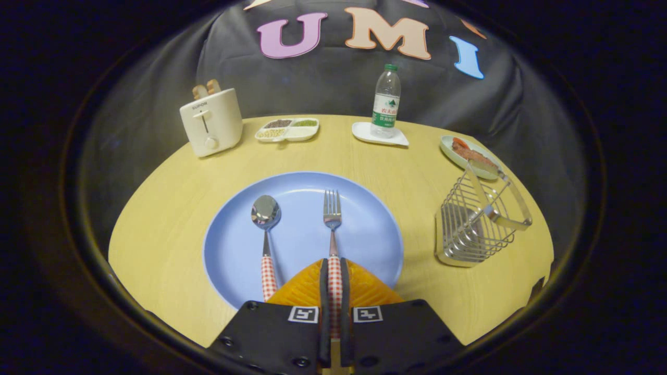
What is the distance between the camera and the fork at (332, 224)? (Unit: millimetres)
Around 192 mm

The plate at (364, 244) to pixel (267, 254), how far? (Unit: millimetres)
Around 101 mm

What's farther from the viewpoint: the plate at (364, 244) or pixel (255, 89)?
Pixel (255, 89)

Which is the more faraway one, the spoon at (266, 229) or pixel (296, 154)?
Pixel (296, 154)

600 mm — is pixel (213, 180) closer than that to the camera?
Yes

